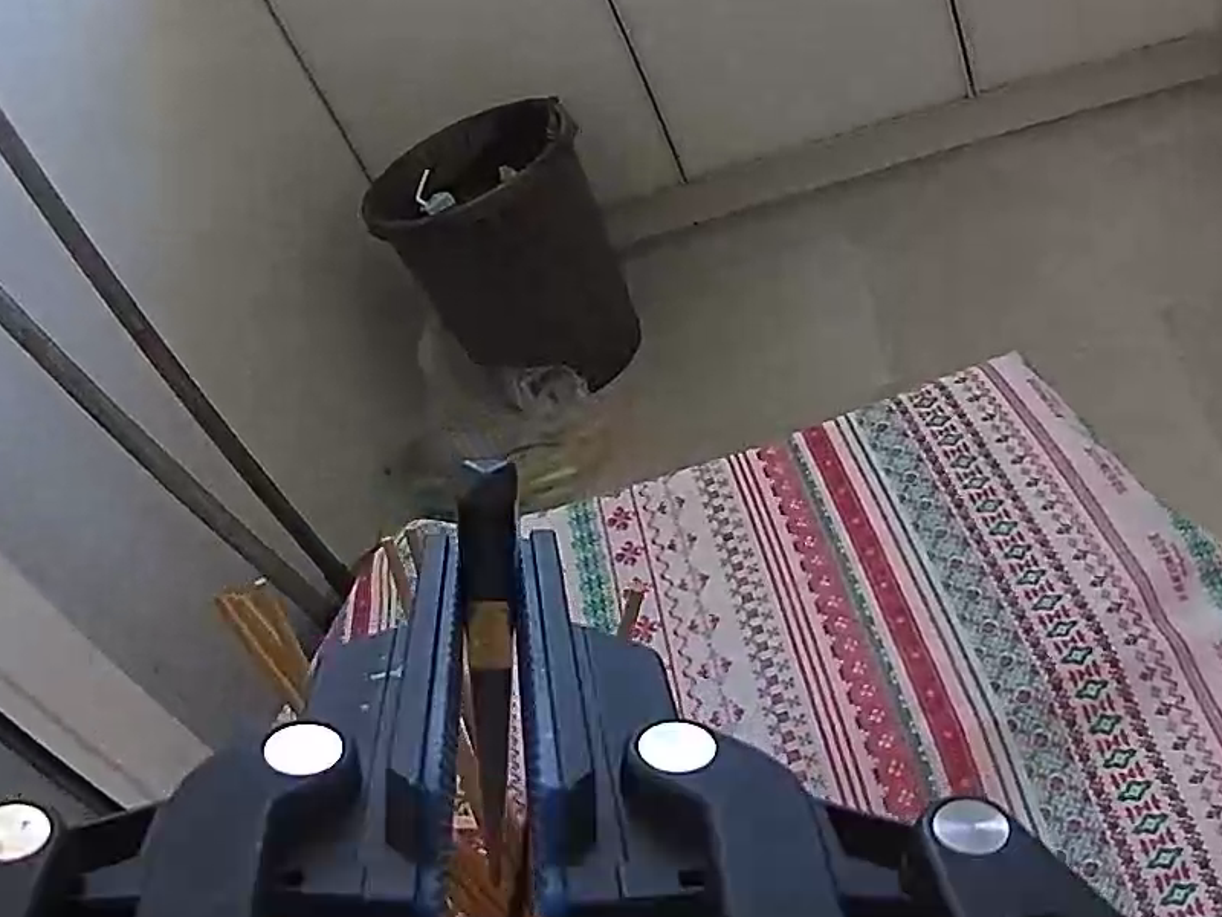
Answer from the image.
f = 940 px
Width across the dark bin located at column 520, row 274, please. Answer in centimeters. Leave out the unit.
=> 21.0
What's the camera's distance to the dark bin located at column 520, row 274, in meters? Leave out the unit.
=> 0.993
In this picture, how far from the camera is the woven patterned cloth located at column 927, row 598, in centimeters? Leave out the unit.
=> 41.0
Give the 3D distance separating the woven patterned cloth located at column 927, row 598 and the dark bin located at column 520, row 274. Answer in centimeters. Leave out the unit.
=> 64.0
